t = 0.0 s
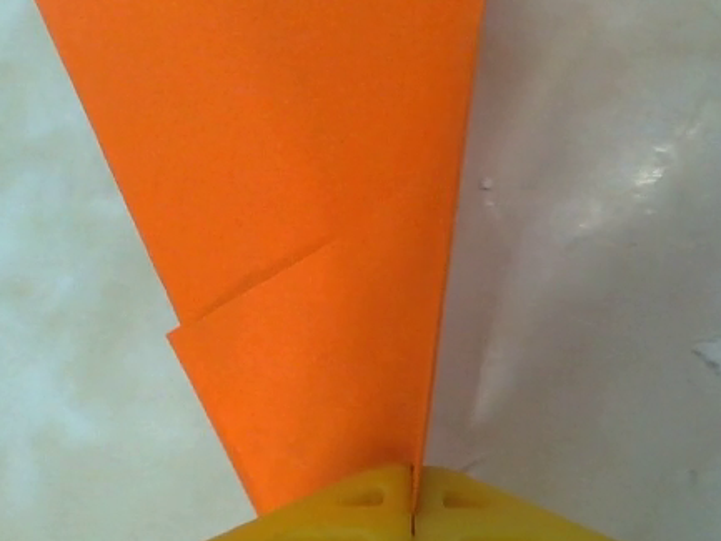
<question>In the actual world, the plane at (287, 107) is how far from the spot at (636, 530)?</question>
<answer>roughly 8.9 centimeters</answer>
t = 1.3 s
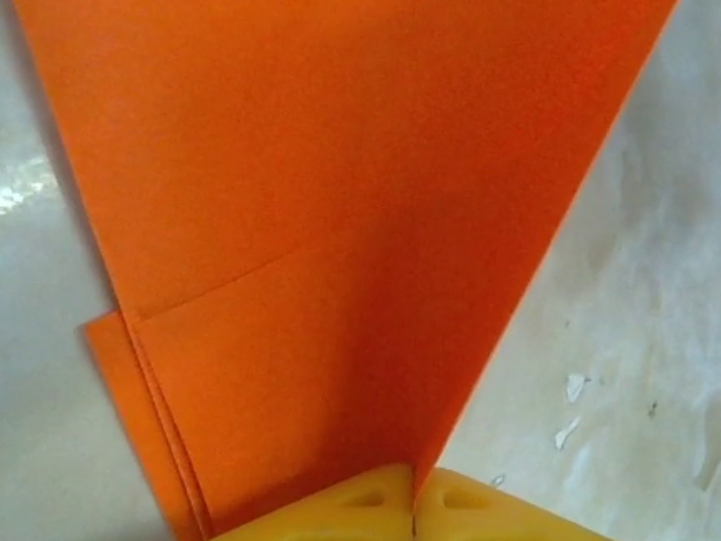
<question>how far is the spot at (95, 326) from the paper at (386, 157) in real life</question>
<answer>roughly 4.8 centimeters</answer>
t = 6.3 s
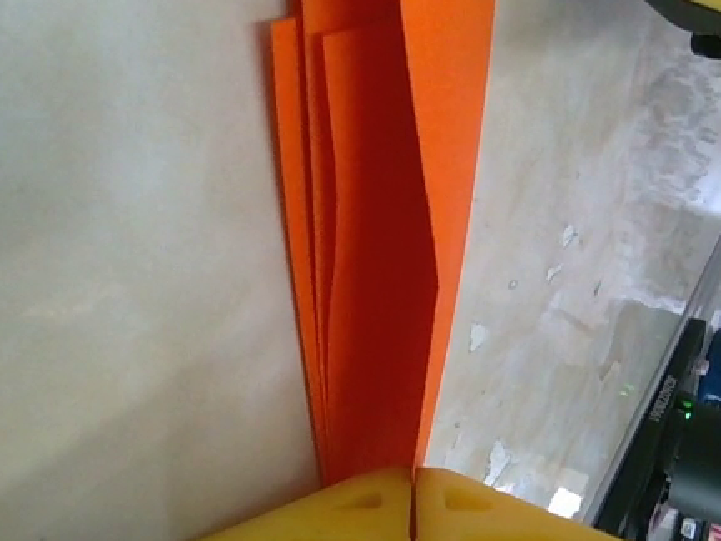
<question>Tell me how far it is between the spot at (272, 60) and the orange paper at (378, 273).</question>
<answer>roughly 2.8 centimeters</answer>
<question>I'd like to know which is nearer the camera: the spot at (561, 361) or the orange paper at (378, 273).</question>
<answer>the orange paper at (378, 273)</answer>
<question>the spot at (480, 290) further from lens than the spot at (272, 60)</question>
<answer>yes</answer>
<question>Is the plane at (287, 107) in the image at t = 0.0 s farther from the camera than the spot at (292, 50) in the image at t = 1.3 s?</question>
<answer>yes</answer>
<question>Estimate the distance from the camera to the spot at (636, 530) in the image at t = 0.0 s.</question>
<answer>roughly 9.8 centimeters</answer>
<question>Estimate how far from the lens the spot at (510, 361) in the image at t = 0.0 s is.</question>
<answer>roughly 10.4 centimeters</answer>
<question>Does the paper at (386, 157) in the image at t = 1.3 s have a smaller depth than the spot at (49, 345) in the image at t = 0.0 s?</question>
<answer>yes</answer>
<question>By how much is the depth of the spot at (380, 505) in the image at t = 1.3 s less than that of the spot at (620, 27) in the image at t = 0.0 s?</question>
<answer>2.2 centimeters</answer>
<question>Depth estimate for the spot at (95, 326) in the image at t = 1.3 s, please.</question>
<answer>roughly 7.1 centimeters</answer>
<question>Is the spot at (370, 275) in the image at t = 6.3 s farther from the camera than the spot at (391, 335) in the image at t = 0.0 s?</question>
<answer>no</answer>
